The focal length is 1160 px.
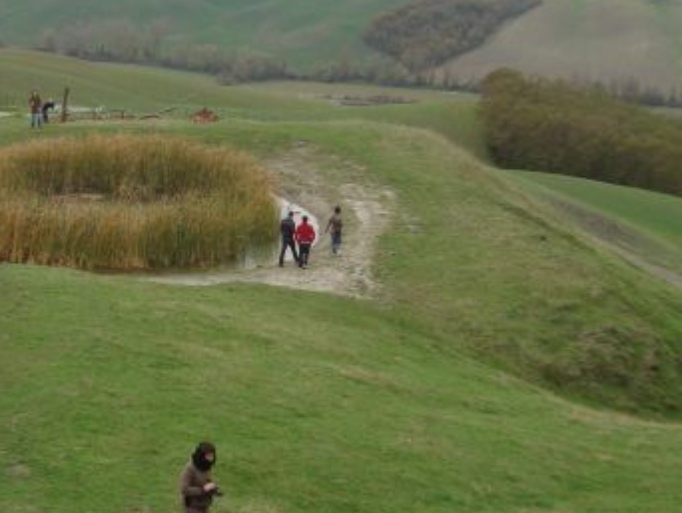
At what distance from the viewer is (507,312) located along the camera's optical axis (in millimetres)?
29794

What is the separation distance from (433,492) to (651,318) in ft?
53.5

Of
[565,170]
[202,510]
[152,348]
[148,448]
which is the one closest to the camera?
[202,510]

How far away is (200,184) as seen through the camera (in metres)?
34.6

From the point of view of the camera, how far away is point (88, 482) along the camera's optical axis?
16.0 metres

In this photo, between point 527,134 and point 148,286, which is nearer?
point 148,286

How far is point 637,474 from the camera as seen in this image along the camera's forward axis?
20.2 metres

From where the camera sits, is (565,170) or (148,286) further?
(565,170)

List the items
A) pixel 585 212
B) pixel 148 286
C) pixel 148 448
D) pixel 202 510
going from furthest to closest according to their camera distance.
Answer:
pixel 585 212 → pixel 148 286 → pixel 148 448 → pixel 202 510

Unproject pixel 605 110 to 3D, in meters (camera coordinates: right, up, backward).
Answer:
(16.99, 9.55, -77.78)

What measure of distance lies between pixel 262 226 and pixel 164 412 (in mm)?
14829

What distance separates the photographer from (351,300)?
28.9m

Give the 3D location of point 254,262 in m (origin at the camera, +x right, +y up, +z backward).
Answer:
(-2.42, -0.16, -32.23)

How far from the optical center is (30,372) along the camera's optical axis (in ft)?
63.9

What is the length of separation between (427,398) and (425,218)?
13.2m

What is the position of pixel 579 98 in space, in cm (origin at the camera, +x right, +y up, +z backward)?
(1576, 1061, -7968)

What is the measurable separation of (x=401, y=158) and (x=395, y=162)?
567 mm

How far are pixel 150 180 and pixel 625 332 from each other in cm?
1397

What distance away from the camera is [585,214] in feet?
162

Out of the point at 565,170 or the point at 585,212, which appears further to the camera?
the point at 565,170

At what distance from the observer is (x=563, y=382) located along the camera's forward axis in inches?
1099

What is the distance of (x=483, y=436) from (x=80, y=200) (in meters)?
16.4

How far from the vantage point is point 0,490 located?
1558cm
